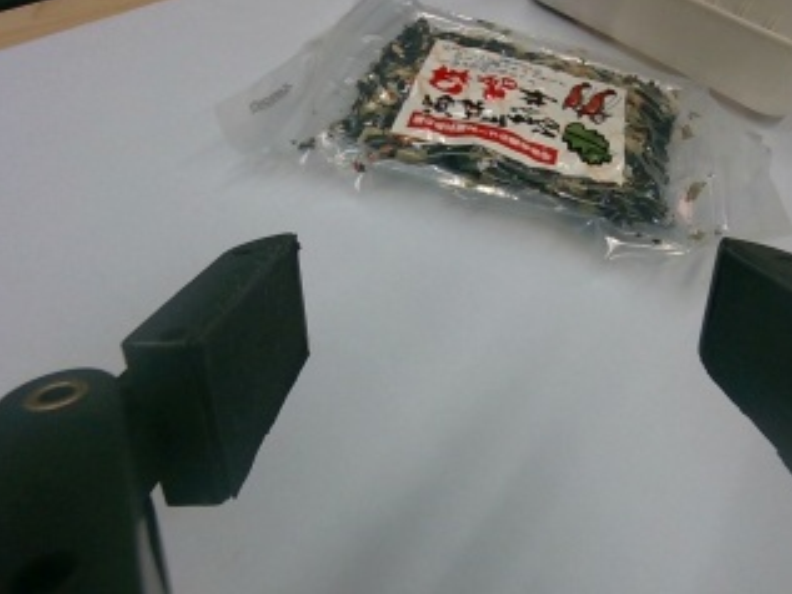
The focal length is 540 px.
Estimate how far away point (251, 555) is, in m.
0.161
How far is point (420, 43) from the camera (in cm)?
32.5
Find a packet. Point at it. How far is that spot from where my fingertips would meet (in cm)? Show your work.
Where the fingertips would meet: at (493, 271), depth: about 10.8 cm
Packet: at (423, 93), depth: about 29.3 cm
Forward = object depth - fingertip depth = 29.3 - 10.8 = 18.5 cm
Right of the fingertips: about -3.0 cm
Down from the fingertips: about -10.5 cm
Total distance = sqrt(forward^2 + right^2 + down^2) = sqrt(18.5^2 + (-3.0)^2 + (-10.5)^2) = 21.5 cm
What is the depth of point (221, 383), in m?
0.071
